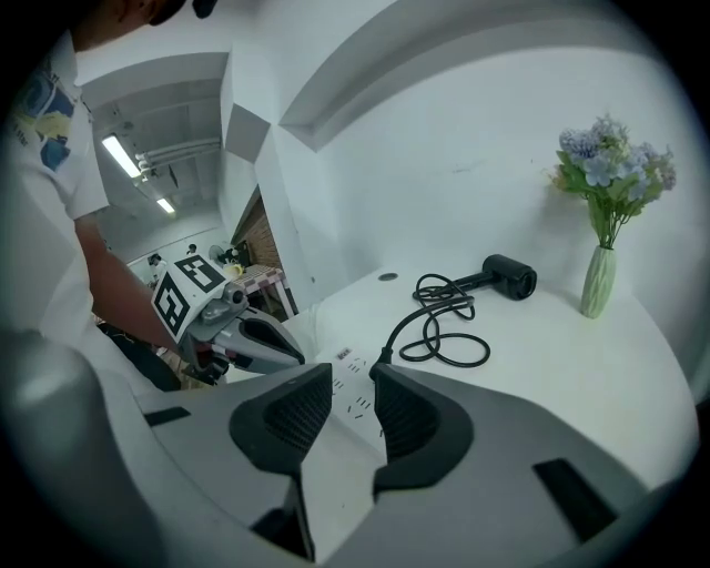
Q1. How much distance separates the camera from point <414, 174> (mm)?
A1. 445 mm

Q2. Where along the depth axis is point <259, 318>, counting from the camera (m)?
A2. 0.211 m

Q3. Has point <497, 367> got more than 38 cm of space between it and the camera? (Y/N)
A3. N

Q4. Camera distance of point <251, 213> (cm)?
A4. 192.0 cm

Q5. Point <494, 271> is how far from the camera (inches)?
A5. 12.5 in

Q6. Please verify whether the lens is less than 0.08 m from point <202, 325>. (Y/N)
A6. N

